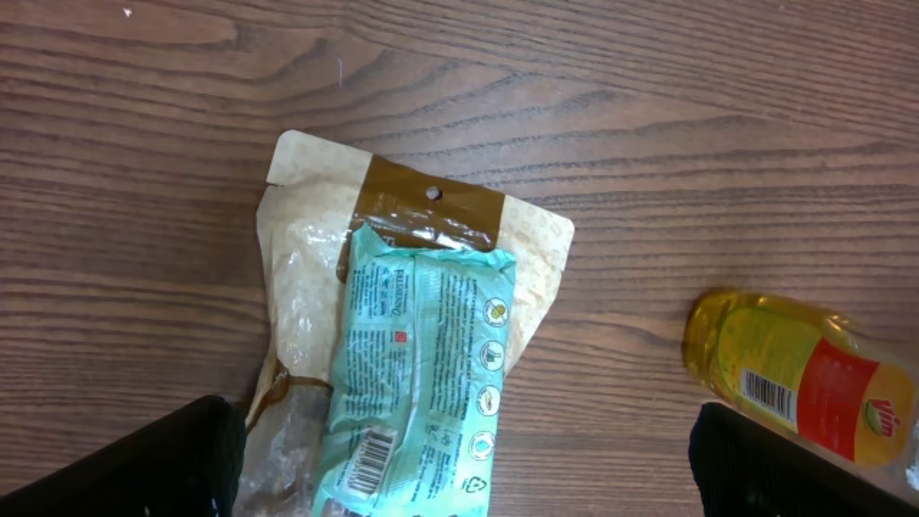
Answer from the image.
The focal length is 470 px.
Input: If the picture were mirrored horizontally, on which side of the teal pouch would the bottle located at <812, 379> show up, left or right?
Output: Left
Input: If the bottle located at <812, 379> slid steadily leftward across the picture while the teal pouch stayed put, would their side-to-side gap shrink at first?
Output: Yes
